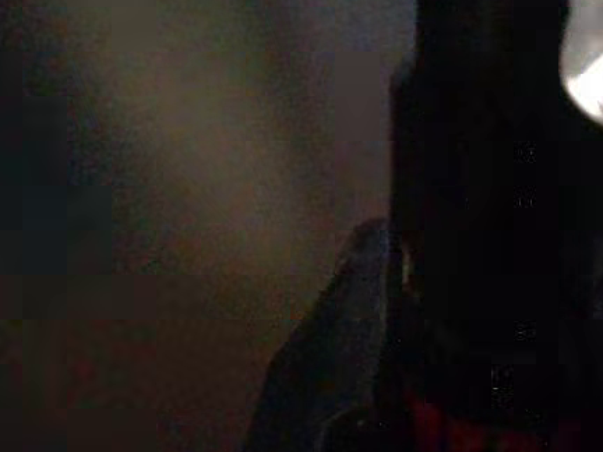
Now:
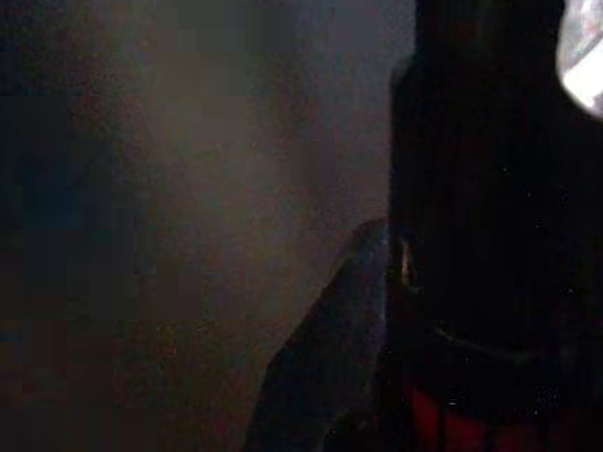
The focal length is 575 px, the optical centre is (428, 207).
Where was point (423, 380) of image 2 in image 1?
on the gripper
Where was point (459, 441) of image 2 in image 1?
on the gripper
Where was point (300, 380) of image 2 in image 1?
on the gripper
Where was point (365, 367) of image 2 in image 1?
on the gripper
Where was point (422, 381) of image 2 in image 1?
on the gripper
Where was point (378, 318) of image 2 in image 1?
on the gripper
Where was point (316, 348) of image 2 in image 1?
on the gripper
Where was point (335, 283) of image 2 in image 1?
on the gripper
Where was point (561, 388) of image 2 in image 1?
on the gripper
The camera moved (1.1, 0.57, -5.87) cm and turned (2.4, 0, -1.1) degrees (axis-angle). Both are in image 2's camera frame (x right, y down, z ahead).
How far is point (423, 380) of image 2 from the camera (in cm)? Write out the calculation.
Same point in image 1: it moves with the camera, so can't triangulate
Estimated depth ~ 6.1 cm
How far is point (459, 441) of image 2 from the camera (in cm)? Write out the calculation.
Same point in image 1: it moves with the camera, so can't triangulate
Estimated depth ~ 6.2 cm
